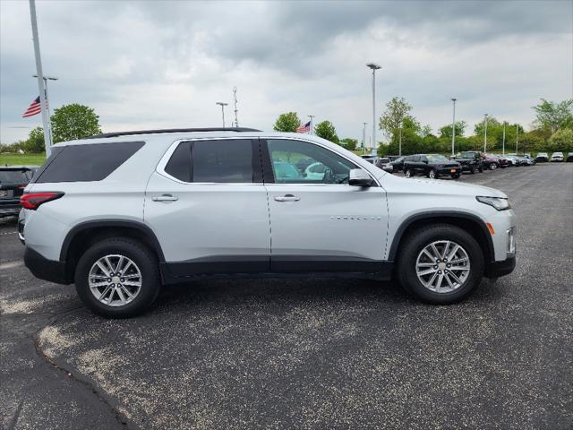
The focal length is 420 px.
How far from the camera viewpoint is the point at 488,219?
4082 mm

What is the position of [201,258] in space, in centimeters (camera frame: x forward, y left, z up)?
(405, 82, -42)

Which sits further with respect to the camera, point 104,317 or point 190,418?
point 104,317

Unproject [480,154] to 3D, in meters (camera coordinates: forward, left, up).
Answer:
(36.09, -16.80, 5.24)

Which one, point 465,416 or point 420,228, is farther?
point 420,228

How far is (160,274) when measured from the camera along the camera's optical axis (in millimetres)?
4129

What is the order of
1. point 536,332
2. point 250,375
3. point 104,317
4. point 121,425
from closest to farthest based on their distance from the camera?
point 121,425 → point 250,375 → point 536,332 → point 104,317

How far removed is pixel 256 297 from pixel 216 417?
84.8 inches

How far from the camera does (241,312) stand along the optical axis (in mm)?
4223

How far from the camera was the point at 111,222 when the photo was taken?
4.02 m

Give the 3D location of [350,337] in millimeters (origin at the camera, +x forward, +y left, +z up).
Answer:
(3551, -546, -1042)

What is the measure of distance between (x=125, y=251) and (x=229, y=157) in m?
1.37

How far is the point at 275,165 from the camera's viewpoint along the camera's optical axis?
412 cm

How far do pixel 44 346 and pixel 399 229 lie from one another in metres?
3.37

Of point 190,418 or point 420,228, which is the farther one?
point 420,228

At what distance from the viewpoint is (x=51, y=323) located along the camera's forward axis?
13.5ft

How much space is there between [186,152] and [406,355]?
2.74 meters

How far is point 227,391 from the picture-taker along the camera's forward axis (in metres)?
2.78

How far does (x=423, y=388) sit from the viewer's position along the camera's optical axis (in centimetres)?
276

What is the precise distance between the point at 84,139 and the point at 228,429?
3277 mm

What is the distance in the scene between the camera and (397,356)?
3188 mm

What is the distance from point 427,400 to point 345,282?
252 centimetres

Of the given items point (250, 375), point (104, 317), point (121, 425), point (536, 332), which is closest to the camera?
point (121, 425)
